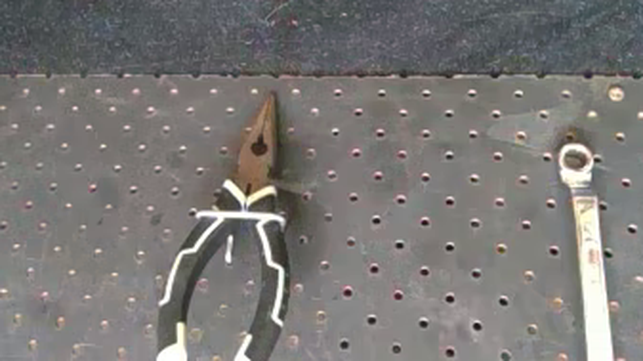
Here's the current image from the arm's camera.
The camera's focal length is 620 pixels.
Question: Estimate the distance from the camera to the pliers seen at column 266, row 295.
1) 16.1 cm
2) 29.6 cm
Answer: 2

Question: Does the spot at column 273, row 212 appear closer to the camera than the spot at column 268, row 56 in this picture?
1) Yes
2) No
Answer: 1

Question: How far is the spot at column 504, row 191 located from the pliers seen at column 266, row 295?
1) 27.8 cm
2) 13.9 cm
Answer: 2

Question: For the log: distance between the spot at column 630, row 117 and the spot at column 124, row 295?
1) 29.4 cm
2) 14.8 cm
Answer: 1

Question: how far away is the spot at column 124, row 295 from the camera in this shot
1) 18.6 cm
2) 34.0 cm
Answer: 2

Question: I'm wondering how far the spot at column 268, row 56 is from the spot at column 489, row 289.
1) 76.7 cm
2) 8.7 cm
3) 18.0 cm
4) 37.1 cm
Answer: 3

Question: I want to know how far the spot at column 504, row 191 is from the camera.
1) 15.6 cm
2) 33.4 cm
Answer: 2

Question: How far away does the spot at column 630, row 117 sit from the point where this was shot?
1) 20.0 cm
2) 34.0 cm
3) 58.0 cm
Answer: 2

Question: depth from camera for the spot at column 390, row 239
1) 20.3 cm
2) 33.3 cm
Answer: 2

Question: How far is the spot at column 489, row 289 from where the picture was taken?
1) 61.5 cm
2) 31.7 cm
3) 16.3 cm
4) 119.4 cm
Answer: 2

